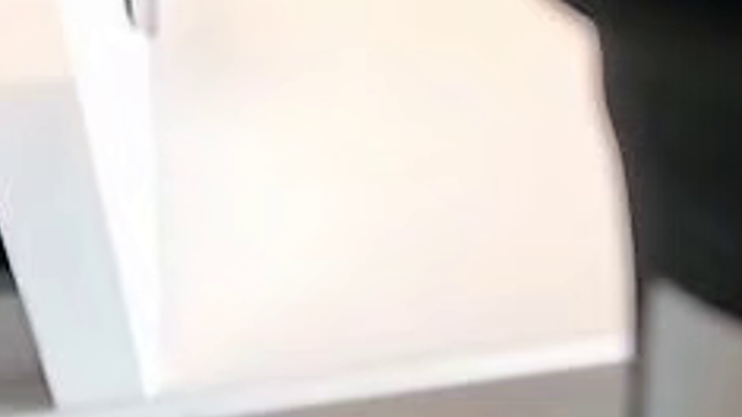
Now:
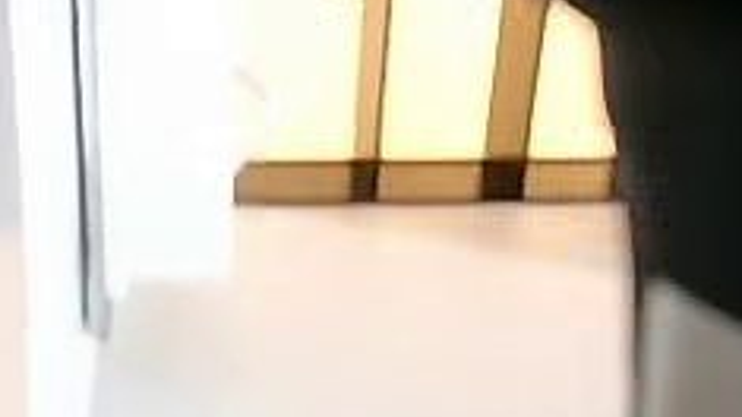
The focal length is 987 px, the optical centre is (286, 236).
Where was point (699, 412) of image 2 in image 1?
on the gripper
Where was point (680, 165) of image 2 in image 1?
on the gripper
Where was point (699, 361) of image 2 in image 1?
on the gripper
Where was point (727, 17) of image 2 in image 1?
on the gripper
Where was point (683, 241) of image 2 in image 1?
on the gripper
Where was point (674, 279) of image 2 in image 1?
on the gripper
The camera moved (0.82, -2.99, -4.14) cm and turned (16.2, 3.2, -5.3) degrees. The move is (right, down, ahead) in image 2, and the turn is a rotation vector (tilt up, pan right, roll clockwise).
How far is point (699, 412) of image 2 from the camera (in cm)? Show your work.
In image 1: it moves with the camera, so can't triangulate
Estimated depth ≈ 7.5 cm
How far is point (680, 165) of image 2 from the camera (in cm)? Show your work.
In image 1: it moves with the camera, so can't triangulate
Estimated depth ≈ 6.5 cm
